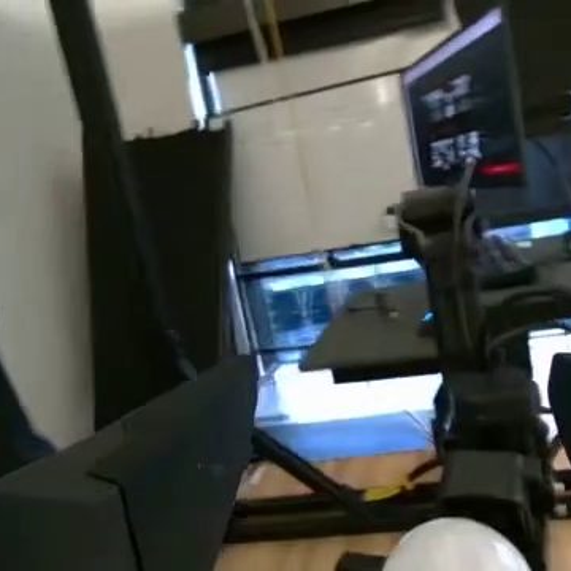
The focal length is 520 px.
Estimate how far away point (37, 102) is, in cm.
276.9
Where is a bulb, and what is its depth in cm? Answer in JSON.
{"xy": [452, 544], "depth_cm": 18.9}
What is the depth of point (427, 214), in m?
0.512
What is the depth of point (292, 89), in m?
2.959
